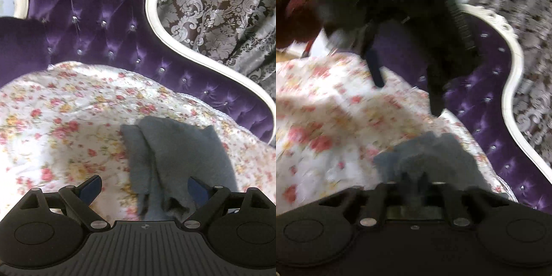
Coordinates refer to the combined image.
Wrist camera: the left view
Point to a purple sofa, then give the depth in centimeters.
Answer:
(104,49), 48.0 centimeters

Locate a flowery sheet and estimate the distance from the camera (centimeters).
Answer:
[62, 127], 26.4 centimeters

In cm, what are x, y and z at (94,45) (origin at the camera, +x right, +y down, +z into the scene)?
(-15.2, -31.9, 46.2)

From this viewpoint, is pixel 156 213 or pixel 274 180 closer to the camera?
pixel 156 213

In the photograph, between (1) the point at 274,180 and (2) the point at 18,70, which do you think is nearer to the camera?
(2) the point at 18,70

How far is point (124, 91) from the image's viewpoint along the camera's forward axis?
0.426 m

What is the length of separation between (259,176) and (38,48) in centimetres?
80.9

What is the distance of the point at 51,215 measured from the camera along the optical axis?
2.44 inches

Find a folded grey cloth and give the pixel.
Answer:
(181, 153)

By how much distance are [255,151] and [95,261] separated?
2.155ft

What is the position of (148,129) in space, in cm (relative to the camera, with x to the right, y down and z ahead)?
(1.9, -1.6, 28.7)

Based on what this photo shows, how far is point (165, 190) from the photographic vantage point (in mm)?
223

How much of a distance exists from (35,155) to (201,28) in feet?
2.156

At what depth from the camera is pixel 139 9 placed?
414 mm

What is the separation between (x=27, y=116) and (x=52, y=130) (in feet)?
0.222

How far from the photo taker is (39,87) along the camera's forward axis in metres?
0.312

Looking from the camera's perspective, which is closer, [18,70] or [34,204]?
[34,204]

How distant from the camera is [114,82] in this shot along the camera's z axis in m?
0.439

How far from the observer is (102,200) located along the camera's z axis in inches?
8.10

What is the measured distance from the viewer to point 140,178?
236mm
